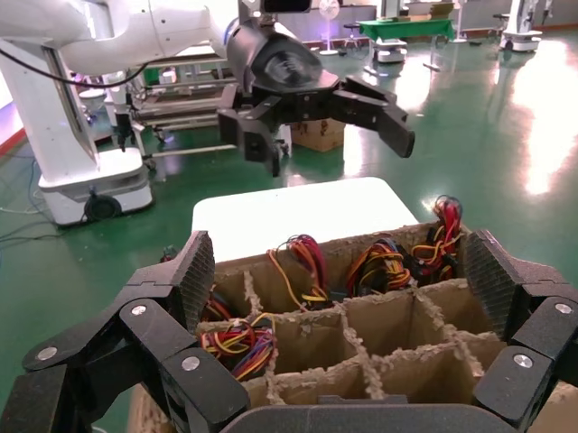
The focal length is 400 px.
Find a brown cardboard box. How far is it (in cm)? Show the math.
Location: (318, 134)
Edge pixels: (292, 135), (343, 135)
Span in the image = 343 - 292 = 51 px
True span ≈ 39.9 cm
Depth = focal length × true span / span in the image = 400 × 39.9 / 51 = 312.9 cm
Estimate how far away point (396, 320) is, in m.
0.455
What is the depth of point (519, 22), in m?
5.639
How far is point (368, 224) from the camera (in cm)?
99.3
